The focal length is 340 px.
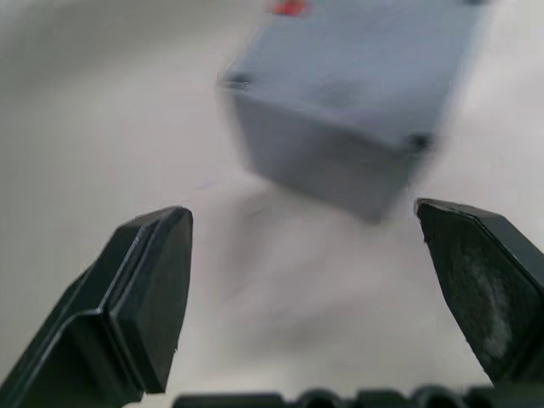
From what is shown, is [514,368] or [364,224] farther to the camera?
[364,224]

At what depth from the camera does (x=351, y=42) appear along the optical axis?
11.6 cm

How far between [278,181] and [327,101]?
5.1 centimetres

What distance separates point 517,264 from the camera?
6.2 cm

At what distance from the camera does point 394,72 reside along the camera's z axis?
0.109 m

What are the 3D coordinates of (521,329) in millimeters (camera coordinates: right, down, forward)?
(46, 23, 61)

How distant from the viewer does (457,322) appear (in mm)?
81

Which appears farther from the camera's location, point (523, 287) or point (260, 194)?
point (260, 194)

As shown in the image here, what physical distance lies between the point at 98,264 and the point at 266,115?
2.82 inches

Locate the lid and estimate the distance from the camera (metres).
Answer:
(366, 58), 0.112 metres

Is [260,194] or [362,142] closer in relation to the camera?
[362,142]

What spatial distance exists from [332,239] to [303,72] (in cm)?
6.5

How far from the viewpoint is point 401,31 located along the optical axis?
4.58 inches

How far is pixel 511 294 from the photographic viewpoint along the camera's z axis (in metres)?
0.063

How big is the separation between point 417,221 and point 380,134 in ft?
0.148

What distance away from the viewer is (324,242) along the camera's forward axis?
0.135m

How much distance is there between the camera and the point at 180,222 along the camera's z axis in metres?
0.088

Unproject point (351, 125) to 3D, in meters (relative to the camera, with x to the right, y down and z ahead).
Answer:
(0.024, -0.024, 0.101)
